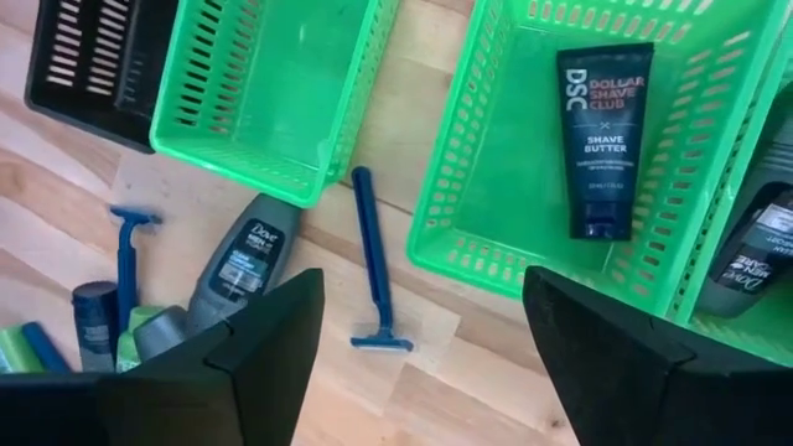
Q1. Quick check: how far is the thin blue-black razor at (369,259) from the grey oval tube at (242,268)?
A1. approximately 7.8 cm

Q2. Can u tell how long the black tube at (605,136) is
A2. approximately 10.1 cm

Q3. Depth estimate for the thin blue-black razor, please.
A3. approximately 25.3 cm

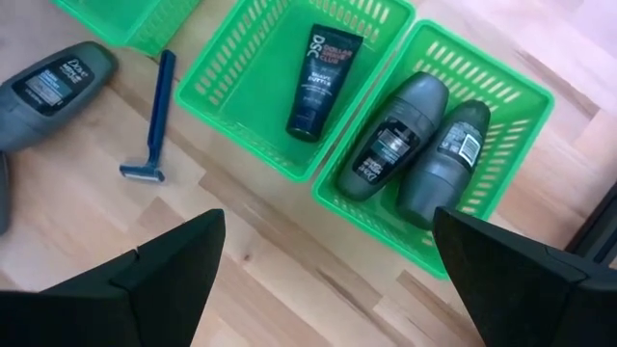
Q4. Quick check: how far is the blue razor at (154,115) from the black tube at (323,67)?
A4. approximately 14.9 cm

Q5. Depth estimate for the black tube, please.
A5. approximately 25.8 cm

